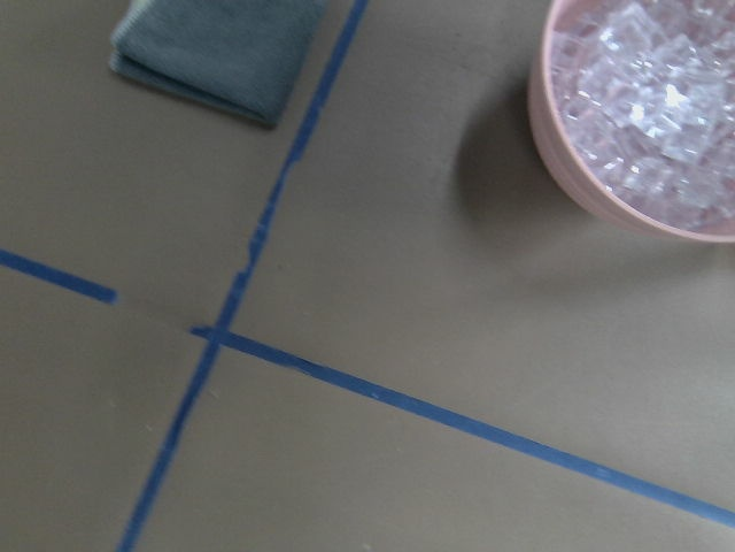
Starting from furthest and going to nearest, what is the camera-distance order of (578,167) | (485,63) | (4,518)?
(485,63), (4,518), (578,167)

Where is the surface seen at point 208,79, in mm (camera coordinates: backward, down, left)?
(-360, -132, 109)

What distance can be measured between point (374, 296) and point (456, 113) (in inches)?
5.73

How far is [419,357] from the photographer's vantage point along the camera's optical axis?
1.183 ft

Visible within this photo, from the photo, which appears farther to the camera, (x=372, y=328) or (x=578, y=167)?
(x=372, y=328)

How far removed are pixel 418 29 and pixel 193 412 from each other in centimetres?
31.2

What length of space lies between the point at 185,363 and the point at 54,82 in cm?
21.4

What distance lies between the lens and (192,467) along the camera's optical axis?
0.340 meters

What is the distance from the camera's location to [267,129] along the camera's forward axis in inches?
14.62

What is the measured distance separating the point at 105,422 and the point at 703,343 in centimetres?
41.2

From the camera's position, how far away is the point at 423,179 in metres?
0.376

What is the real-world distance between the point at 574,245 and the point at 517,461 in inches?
6.12

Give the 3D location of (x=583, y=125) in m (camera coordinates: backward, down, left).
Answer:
(-0.333, -0.093, -0.135)

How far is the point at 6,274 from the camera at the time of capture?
0.346m

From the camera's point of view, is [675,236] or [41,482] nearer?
[675,236]

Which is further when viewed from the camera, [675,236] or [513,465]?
[513,465]

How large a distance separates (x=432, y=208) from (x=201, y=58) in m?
0.188

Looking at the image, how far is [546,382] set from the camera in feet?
1.199

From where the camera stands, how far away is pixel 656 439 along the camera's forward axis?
1.203 ft

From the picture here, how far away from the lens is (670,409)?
0.370m

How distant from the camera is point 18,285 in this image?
346 millimetres

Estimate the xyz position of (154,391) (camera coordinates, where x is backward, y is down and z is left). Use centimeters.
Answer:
(-34.4, 7.6, 13.9)

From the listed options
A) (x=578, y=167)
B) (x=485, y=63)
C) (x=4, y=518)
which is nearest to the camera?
(x=578, y=167)
